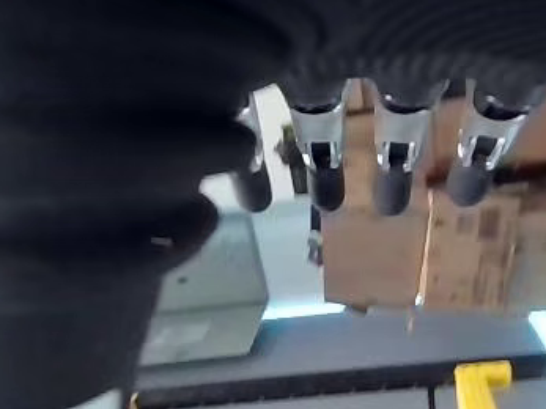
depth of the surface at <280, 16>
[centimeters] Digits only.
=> 7.3
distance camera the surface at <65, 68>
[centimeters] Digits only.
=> 7.1
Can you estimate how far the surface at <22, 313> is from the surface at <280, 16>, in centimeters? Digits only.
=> 6.2
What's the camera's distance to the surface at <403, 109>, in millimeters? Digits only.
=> 173
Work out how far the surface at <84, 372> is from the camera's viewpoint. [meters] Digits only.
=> 0.098
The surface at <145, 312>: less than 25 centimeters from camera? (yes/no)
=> yes
